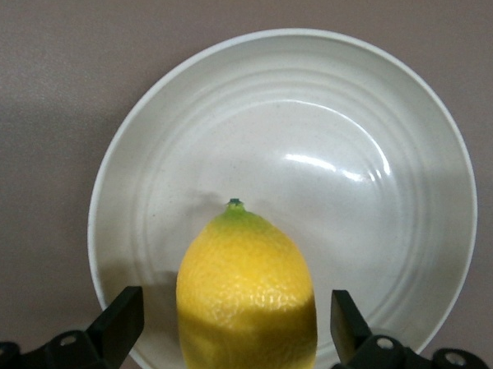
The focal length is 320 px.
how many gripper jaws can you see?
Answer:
Two jaws.
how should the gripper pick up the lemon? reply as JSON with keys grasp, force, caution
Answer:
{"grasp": "close the jaws on opposite sides around its middle", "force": "gentle but firm", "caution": "don't squeeze hard enough to bruise or split the peel"}
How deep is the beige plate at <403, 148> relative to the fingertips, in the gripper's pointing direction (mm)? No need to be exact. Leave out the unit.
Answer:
17
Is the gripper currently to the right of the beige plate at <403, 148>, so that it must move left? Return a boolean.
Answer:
false
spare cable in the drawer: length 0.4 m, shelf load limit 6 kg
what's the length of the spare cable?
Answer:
The spare cable is 0.4 m long.
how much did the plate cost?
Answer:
I can't tell the plate's price from a photo.
